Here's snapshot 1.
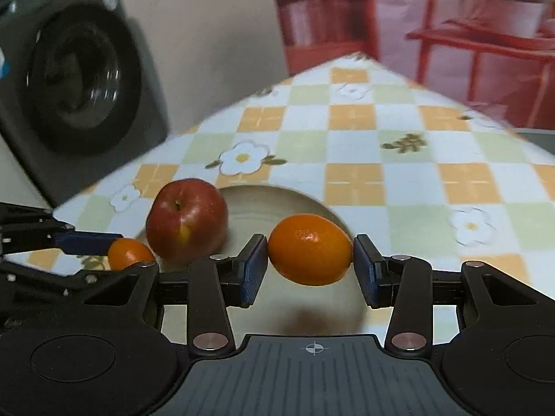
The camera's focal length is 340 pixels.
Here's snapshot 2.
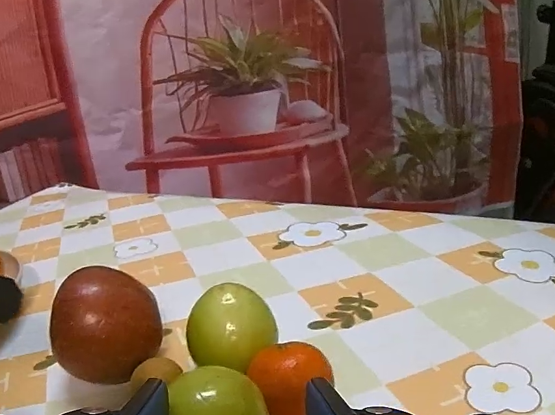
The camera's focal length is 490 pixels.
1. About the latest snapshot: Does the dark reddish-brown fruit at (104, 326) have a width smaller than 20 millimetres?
Nope
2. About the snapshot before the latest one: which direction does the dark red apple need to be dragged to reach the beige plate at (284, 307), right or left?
Right
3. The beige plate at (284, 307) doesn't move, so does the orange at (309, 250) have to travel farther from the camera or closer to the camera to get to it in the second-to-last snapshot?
Farther
